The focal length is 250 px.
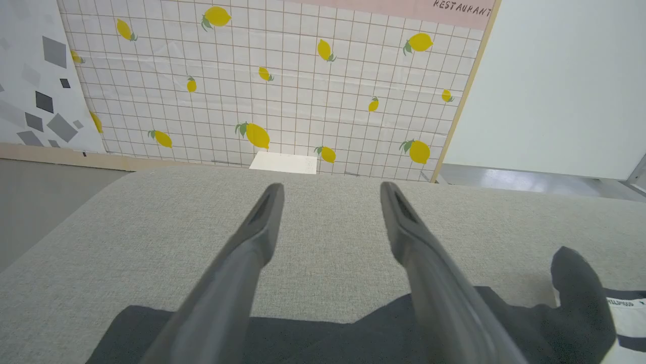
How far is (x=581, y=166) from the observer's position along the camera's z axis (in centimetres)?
116.2

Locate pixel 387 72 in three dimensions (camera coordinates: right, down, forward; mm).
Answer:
(207, -316, 776)

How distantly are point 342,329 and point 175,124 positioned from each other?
0.906 metres

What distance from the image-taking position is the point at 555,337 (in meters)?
0.187

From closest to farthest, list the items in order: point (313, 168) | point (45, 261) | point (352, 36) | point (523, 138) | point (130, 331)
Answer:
point (130, 331) → point (45, 261) → point (352, 36) → point (313, 168) → point (523, 138)

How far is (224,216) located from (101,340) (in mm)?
155

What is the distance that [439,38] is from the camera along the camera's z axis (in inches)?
28.57

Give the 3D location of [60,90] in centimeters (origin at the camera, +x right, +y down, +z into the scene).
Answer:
(-88.0, -27.9, 79.2)

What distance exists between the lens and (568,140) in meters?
1.090

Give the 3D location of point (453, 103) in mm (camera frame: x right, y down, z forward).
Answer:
(441, -232, 823)

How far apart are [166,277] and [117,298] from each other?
3.8 centimetres

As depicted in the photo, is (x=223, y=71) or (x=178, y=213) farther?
(x=223, y=71)

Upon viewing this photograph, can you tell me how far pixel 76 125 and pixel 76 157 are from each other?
0.507 feet

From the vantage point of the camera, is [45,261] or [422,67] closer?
[45,261]

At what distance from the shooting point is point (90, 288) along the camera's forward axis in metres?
0.204

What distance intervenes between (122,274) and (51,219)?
0.857m

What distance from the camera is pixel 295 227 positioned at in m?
0.289

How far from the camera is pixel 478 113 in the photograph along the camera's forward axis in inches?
40.43

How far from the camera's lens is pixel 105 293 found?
20.2 cm

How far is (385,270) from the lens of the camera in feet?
0.803

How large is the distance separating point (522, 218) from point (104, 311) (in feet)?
1.612

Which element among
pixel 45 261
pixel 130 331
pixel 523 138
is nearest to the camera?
pixel 130 331

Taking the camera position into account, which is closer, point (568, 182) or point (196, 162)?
point (196, 162)
